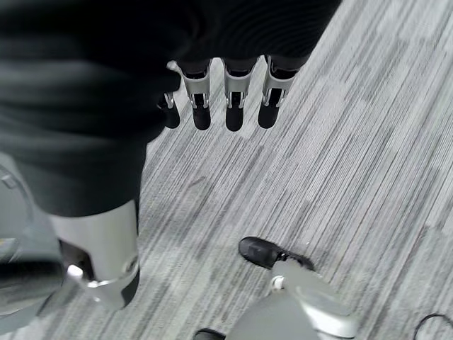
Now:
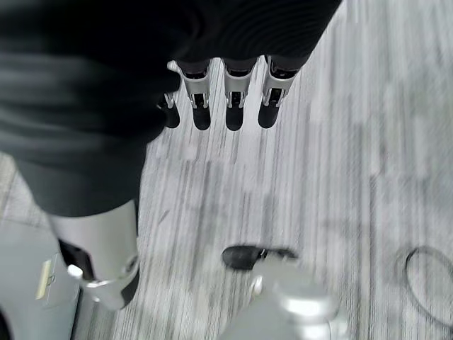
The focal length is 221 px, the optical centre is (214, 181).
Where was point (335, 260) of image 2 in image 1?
[350, 290]
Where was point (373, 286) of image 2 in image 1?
[376, 329]
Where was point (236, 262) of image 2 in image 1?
[253, 253]
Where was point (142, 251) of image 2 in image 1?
[165, 203]
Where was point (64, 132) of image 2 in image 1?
on the gripper
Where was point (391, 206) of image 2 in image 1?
[431, 264]
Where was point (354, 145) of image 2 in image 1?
[423, 190]
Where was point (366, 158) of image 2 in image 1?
[428, 207]
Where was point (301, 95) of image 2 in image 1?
[390, 115]
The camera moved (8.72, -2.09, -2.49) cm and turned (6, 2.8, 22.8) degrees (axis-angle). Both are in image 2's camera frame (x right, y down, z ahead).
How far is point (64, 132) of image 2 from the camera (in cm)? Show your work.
In image 1: it moves with the camera, so can't triangulate
Estimated depth: about 5.2 cm
